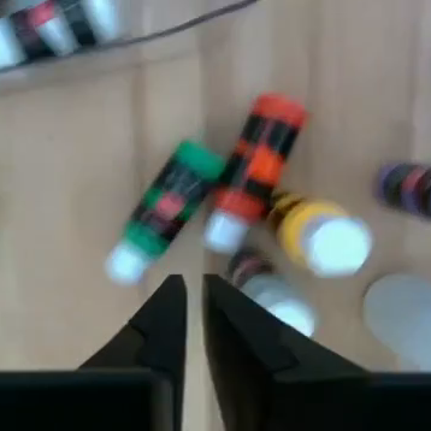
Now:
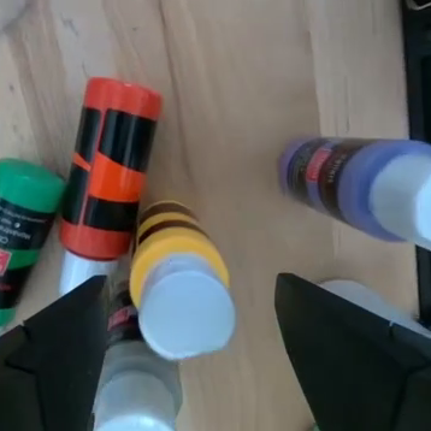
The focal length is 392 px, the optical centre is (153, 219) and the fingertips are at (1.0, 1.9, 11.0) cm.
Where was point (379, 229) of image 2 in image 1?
out of view
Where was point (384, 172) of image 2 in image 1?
out of view
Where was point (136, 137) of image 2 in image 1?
[286, 140]
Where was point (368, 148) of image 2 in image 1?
out of view
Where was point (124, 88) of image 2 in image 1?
[286, 106]
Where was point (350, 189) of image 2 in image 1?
out of view
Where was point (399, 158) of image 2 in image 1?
out of view
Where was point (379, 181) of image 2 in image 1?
out of view
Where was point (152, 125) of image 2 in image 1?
[295, 134]
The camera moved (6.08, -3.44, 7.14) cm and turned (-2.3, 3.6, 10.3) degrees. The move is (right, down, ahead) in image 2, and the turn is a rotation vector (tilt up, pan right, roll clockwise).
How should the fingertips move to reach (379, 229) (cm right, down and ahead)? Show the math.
Same point in image 1: out of view, so can't triangulate
Depth: about 12.1 cm
Right of the camera = (x - centre x) * depth / focal length = (379 - 153) * 12.1 / 392 = 7.0 cm
Down from the camera = (y - centre y) * depth / focal length = (229 - 219) * 12.1 / 392 = 0.3 cm
Offset = (right, down, depth) - fingertips = (7.0, 0.3, 12.1) - (1.0, 1.9, 11.0) = (6.0, -1.6, 1.1) cm
Between the fingers? no
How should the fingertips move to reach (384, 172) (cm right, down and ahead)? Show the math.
Same point in image 1: out of view, so can't triangulate
Depth: about 11.5 cm
Right of the camera = (x - centre x) * depth / focal length = (384 - 153) * 11.5 / 392 = 6.8 cm
Down from the camera = (y - centre y) * depth / focal length = (172 - 219) * 11.5 / 392 = -1.4 cm
Offset = (right, down, depth) - fingertips = (6.8, -1.4, 11.5) - (1.0, 1.9, 11.0) = (5.8, -3.3, 0.5) cm
Between the fingers? no
